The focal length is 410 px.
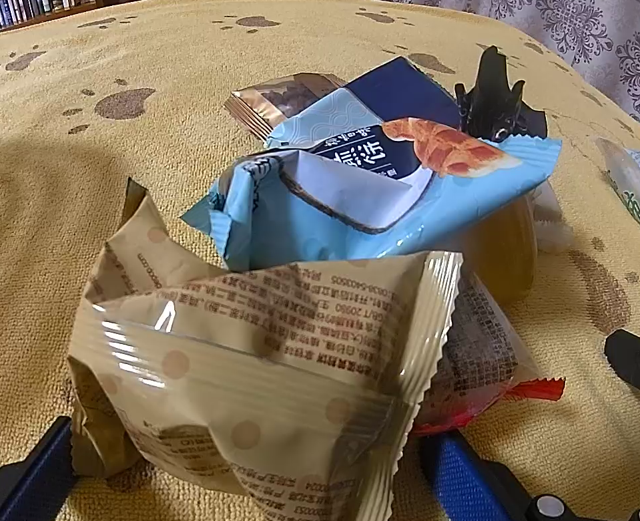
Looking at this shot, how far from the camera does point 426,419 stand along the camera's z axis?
92 millimetres

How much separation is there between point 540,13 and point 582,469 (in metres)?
0.79

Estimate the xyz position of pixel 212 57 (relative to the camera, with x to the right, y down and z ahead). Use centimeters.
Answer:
(-7.4, -15.5, 27.5)

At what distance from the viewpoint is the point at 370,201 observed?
0.11 meters

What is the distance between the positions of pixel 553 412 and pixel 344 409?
9.8 cm

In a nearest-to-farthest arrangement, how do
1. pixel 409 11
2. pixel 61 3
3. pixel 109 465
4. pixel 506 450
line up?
pixel 109 465 < pixel 506 450 < pixel 409 11 < pixel 61 3

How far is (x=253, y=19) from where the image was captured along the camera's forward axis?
14.04 inches

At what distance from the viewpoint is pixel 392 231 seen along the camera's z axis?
10.1 cm

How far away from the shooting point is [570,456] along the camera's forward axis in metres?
0.11

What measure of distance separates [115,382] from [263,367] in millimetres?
29

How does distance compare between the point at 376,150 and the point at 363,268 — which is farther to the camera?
the point at 376,150

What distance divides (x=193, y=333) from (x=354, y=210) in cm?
5.4

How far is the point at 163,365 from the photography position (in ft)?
0.22

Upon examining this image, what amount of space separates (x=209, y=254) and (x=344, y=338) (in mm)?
86

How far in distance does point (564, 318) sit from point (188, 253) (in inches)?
5.88

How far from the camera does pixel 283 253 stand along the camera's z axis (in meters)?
0.10

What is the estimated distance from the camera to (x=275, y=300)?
0.246ft

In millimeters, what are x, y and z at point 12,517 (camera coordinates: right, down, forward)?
(-59, 50, 51)

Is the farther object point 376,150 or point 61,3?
point 61,3

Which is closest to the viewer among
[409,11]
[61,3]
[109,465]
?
[109,465]

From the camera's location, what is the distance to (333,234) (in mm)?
100

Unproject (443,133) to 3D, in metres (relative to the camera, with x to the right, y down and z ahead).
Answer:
(0.036, -0.037, 0.111)

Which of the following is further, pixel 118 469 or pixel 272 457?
pixel 118 469
